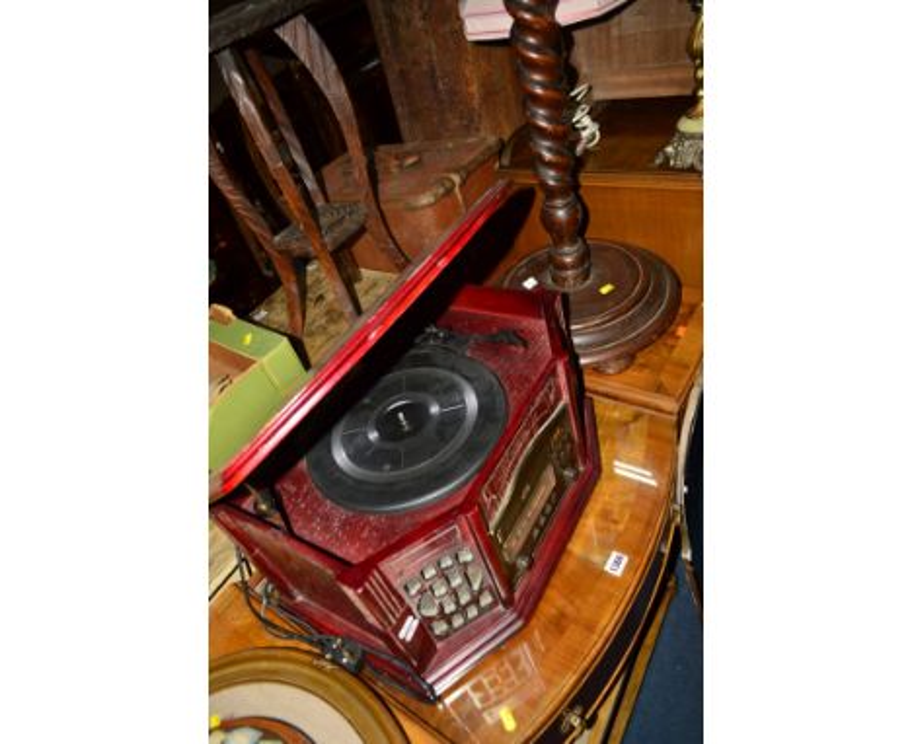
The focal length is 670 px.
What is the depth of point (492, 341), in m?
0.911
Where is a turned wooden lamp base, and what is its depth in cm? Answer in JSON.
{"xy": [610, 302], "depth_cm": 110.5}
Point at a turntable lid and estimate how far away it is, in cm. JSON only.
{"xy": [357, 339], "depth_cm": 65.6}
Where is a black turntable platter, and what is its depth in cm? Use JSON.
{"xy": [412, 435], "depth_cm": 81.5}
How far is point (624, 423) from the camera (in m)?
1.110
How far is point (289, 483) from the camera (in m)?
0.825
